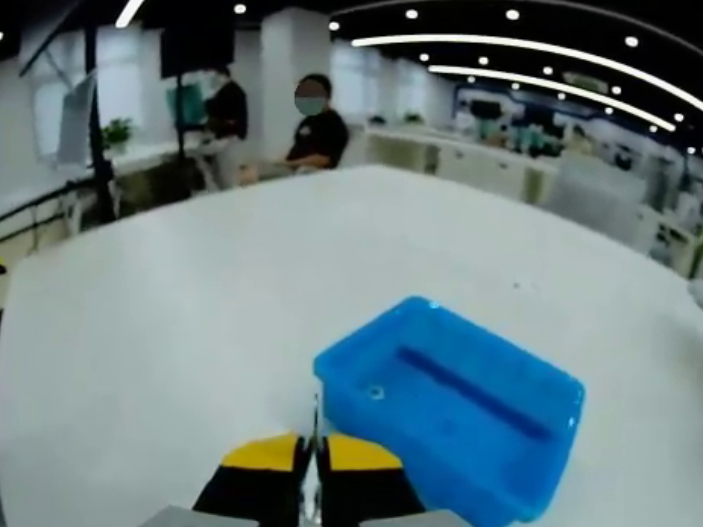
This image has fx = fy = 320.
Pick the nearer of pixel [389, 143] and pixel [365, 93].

Pixel [389, 143].

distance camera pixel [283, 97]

About 323.8 cm.

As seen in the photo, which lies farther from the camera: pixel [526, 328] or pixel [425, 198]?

Pixel [425, 198].

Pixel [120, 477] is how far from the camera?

About 13.8 cm.

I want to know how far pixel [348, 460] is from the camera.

About 8.0 cm.

